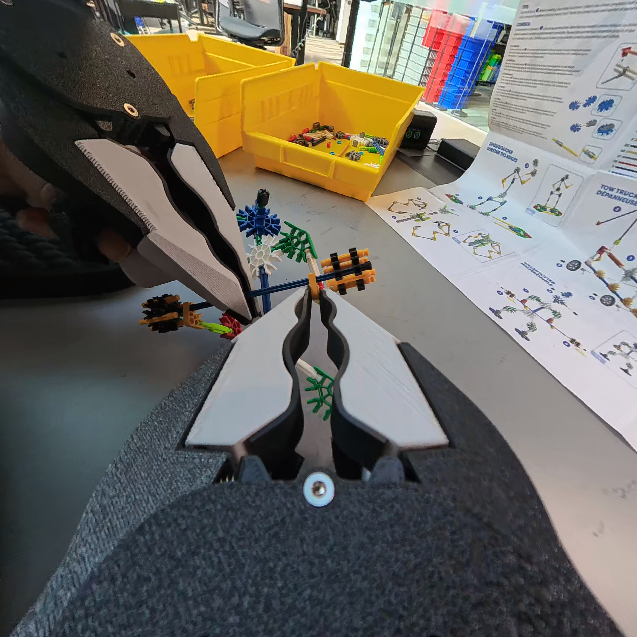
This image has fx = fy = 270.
the spot at <424, 82> vs the spot at <248, 425>, which is further away
Reply in plain English.
The spot at <424, 82> is deeper.
Who is nearer to the camera, the spot at <502, 179> or the spot at <154, 90>? Reply in plain English.
The spot at <154, 90> is the nearer one.
Distance, the spot at <293, 43> to the spot at <155, 168>? Reply in plain English.
Around 454.5 centimetres.
